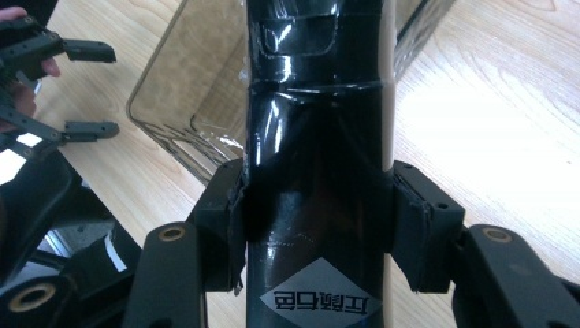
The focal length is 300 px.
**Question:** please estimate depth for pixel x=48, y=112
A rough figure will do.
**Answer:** 39 centimetres

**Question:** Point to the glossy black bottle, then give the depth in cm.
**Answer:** x=318, y=137, 7 centimetres

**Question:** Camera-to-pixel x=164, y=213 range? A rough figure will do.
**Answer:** 32 centimetres

